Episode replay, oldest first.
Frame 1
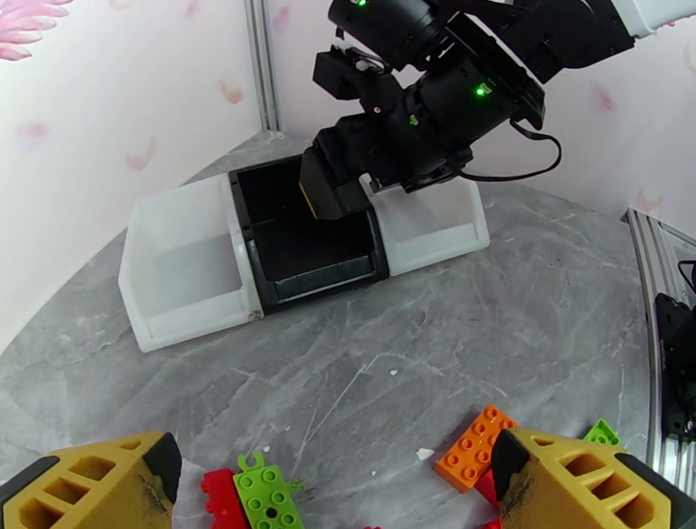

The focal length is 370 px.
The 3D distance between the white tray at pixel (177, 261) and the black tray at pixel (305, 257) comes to 7.3 in.
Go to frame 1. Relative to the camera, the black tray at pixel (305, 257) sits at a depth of 12.8 in.
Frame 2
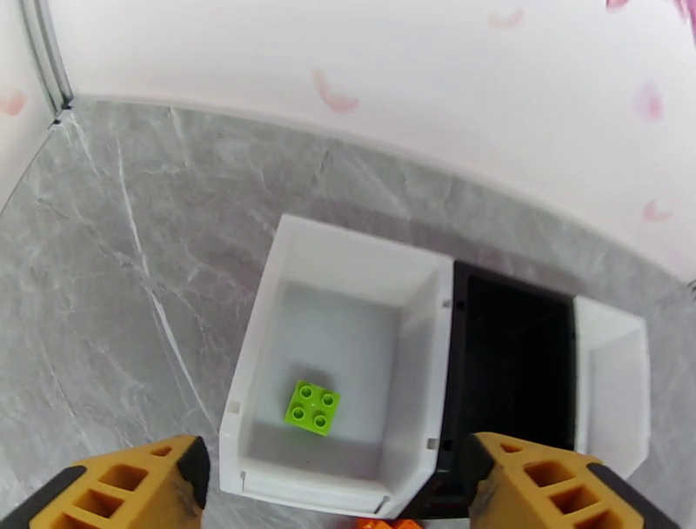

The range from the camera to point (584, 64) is 9.5 in.
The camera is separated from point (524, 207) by 15.5 in.
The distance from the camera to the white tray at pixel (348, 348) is 11.2 in.
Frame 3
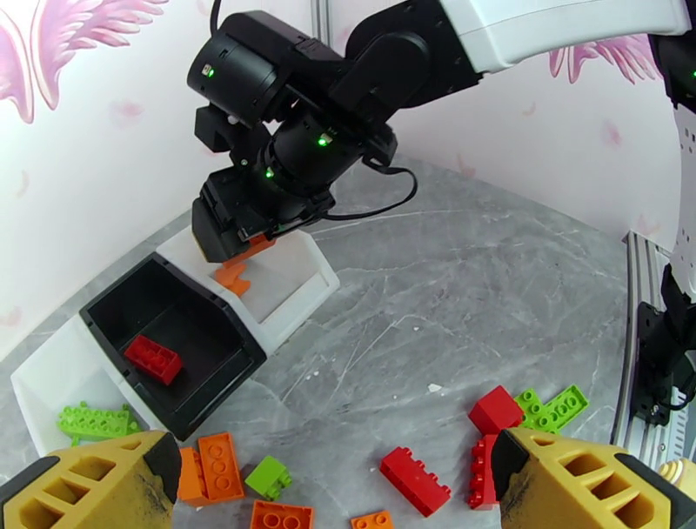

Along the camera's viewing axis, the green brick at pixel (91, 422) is 11.3 in out.
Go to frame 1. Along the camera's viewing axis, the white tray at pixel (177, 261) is 16.2 in out.
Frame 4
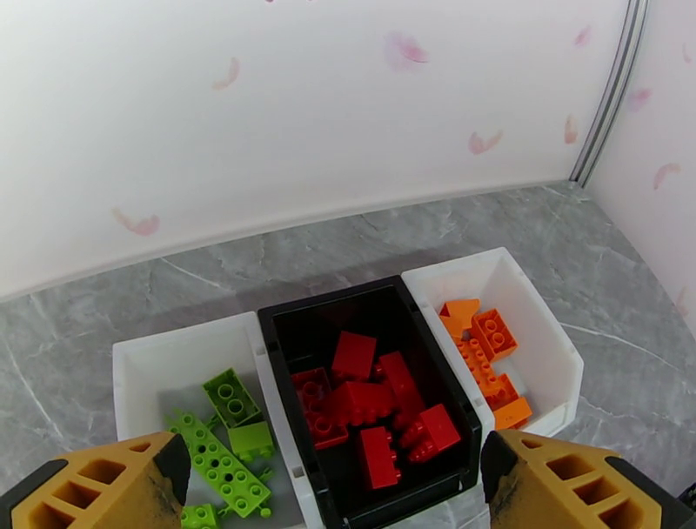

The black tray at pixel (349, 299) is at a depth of 11.3 in.
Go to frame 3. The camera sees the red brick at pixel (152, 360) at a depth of 13.5 in.
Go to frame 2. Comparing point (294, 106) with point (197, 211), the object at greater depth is point (294, 106).
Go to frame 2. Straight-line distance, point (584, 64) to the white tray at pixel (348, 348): 14.0 in.
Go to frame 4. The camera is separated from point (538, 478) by 2.4 in.
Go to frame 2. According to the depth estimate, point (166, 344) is 10.3 in from the camera.
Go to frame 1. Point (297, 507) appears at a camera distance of 8.6 in.
